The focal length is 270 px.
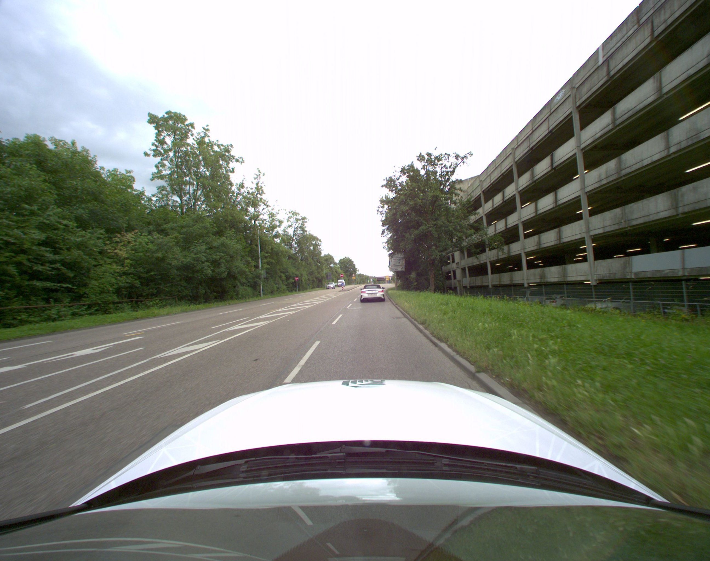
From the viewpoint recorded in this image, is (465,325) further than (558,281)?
No

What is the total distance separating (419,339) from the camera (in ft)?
22.3

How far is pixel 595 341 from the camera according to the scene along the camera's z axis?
4.35 m

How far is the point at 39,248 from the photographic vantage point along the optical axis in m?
11.6

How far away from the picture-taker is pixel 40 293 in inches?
468

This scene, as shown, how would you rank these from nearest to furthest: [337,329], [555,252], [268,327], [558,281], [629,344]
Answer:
[629,344]
[337,329]
[268,327]
[558,281]
[555,252]

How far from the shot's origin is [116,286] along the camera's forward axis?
14925 millimetres

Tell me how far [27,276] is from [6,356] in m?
7.70

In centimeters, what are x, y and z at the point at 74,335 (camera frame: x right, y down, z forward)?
(-1074, 210, 1001)

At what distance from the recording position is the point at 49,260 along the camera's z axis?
12166 millimetres

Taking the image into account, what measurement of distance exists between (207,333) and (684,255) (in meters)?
20.6

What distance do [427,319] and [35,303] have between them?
16.7 m

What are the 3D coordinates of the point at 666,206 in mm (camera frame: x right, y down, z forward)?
(14844, -3474, 12862)

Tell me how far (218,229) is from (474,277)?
32787 millimetres

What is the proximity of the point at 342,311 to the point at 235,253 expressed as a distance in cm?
1461

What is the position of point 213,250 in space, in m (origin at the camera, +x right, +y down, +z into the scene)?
(-12.28, -2.34, 22.29)

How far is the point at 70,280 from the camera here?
43.2 ft

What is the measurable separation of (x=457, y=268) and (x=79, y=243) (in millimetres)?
42983

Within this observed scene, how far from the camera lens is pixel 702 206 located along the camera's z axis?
37.5ft

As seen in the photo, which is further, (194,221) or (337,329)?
(194,221)

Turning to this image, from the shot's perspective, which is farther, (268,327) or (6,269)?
(6,269)

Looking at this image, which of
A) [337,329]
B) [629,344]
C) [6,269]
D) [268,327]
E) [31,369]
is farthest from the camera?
[6,269]

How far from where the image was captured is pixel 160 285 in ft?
59.7
